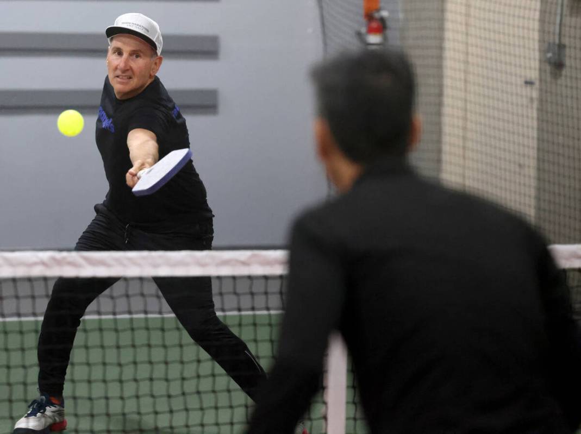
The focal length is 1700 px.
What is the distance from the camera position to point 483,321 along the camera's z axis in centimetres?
206

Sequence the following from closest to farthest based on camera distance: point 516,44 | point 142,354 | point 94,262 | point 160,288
point 94,262 → point 160,288 → point 142,354 → point 516,44

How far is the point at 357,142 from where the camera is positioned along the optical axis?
6.76 feet

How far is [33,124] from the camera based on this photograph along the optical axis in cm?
1255

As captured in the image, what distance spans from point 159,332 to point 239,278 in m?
2.76

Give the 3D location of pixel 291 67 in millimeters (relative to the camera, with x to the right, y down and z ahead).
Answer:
(8, -1151, 13070)

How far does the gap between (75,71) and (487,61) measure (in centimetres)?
303

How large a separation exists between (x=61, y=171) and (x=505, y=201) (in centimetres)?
332

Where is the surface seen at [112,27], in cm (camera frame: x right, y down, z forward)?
(-63, -67, 604)

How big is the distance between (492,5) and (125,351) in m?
4.63

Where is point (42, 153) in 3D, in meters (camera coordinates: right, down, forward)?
(-1.85, -0.47, 12.65)

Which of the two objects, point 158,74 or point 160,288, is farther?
point 158,74

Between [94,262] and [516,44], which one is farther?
[516,44]

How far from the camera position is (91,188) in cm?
1281

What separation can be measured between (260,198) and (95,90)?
156 cm

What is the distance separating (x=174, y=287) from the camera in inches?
217

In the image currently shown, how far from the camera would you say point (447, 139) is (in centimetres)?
1220

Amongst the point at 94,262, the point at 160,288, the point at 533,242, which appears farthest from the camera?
the point at 160,288

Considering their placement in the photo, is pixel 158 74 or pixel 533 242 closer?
pixel 533 242

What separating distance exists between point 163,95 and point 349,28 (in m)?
7.01

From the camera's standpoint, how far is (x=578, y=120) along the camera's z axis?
38.7 feet

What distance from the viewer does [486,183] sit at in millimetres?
12195

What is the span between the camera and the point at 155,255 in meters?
4.18
